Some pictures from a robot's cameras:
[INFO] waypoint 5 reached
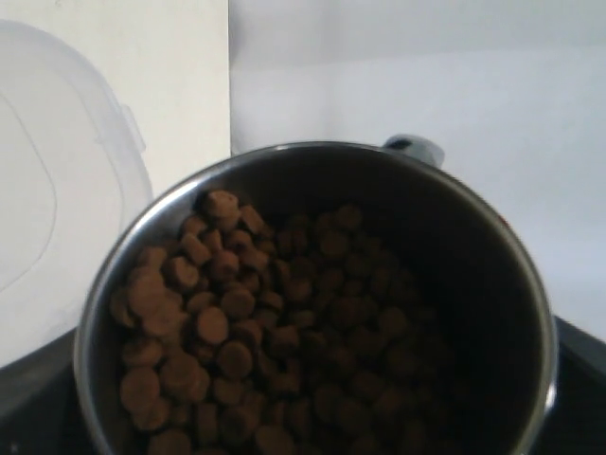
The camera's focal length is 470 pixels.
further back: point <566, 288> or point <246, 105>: point <246, 105>
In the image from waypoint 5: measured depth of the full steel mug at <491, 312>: 8.8 cm
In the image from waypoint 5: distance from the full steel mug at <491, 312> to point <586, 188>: 31.6 cm
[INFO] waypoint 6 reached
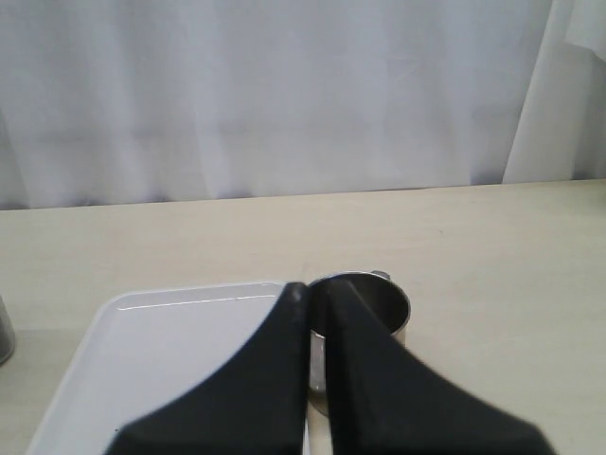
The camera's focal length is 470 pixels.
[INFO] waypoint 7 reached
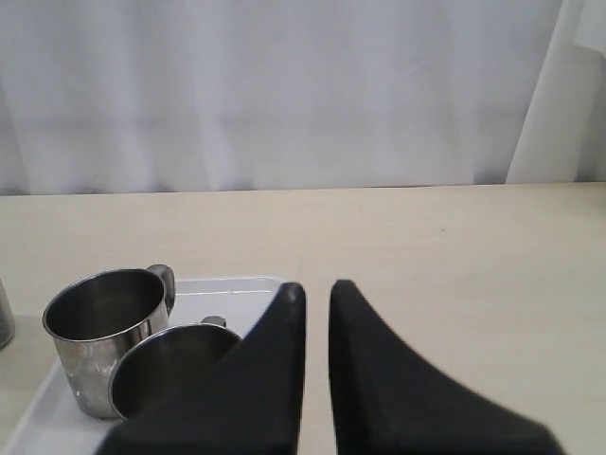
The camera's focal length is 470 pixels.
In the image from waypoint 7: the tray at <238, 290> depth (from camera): 50.0 cm
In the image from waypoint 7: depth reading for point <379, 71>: 65.7 cm
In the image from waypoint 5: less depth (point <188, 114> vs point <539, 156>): point <539, 156>
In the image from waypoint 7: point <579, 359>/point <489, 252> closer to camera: point <579, 359>
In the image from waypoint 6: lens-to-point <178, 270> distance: 55.8 cm
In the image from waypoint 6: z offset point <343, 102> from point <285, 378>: 60.8 cm
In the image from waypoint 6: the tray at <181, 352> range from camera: 43.2 cm
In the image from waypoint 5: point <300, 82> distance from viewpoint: 45.3 cm
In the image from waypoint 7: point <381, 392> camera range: 6.6 cm
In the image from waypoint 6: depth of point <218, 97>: 66.7 cm
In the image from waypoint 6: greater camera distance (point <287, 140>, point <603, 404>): point <287, 140>
